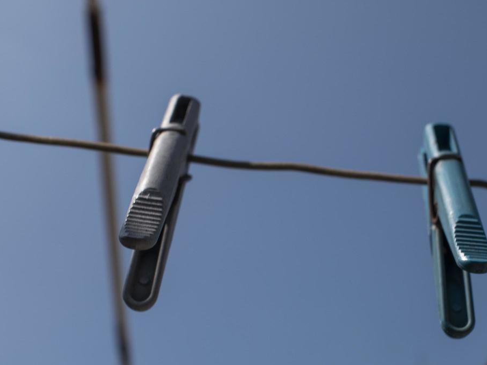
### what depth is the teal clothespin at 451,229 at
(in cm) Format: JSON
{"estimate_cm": 32.5}

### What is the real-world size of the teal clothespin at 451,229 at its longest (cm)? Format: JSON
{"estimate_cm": 7.0}

